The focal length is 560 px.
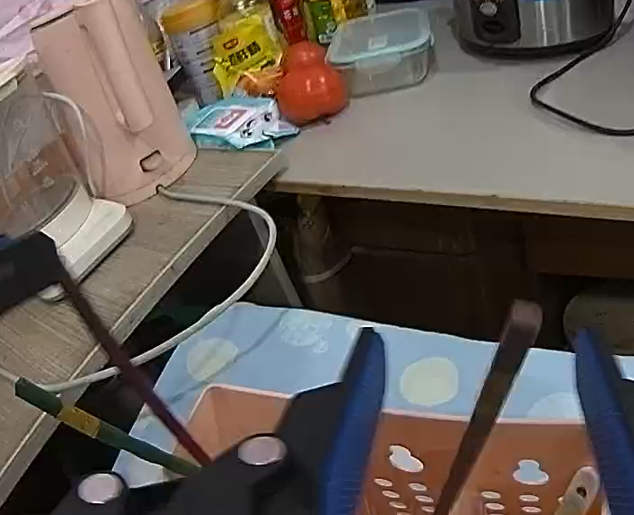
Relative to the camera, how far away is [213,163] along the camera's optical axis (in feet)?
2.190

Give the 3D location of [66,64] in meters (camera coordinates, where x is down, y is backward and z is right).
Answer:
(-0.195, -0.546, -0.287)

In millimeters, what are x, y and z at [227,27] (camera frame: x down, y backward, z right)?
(-334, -788, -150)

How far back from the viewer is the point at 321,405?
0.099 metres

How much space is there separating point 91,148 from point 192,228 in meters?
0.168

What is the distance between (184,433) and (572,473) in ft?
0.576

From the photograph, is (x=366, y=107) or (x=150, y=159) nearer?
(x=150, y=159)

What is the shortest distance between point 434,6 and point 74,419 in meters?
1.034

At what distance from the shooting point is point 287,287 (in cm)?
76.1

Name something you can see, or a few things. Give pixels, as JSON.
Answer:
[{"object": "brown chopstick", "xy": [482, 430]}]

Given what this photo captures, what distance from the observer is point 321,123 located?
28.51 inches

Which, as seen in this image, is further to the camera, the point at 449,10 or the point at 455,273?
the point at 449,10

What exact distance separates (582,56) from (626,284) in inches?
17.13

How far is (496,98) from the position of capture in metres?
0.643

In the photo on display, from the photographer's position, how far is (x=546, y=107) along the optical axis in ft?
1.884

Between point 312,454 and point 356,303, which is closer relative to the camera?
point 312,454

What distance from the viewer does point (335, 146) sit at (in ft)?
2.179

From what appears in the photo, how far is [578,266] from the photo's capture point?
0.623 m
